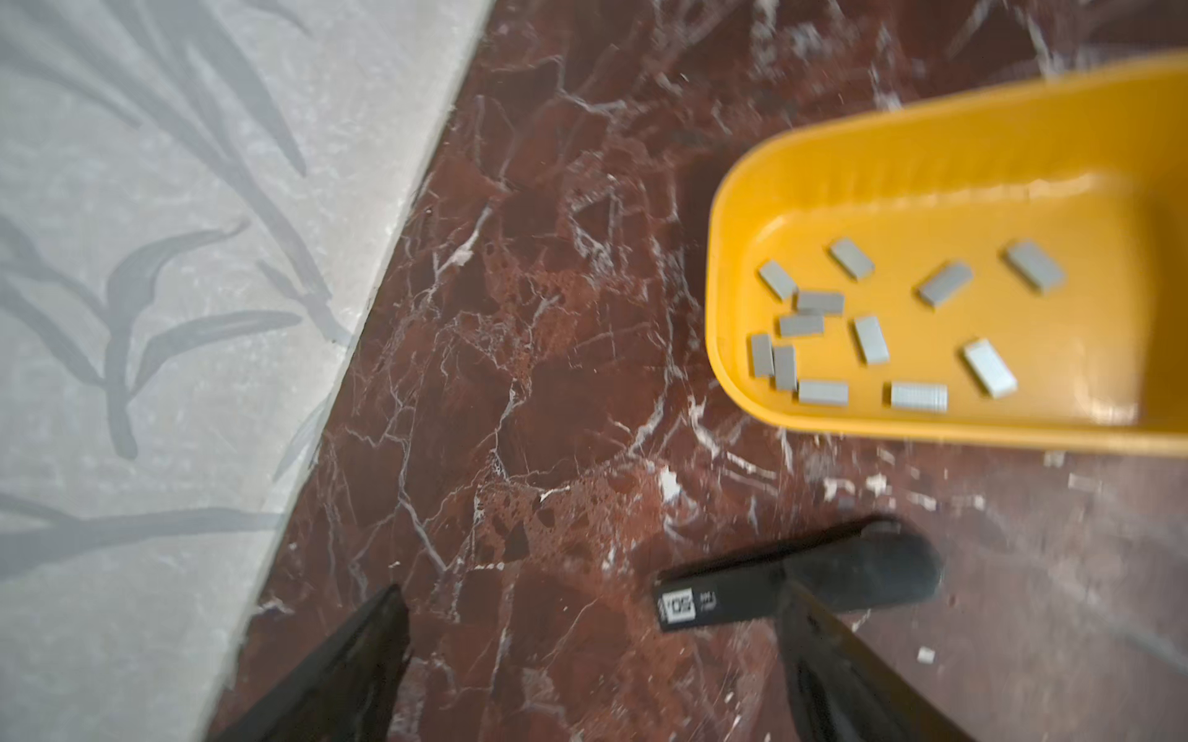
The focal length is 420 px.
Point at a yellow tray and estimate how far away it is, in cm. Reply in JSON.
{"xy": [1054, 163], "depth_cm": 23.3}
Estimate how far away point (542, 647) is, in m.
0.30
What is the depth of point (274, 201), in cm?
40.0
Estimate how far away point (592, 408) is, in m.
0.33
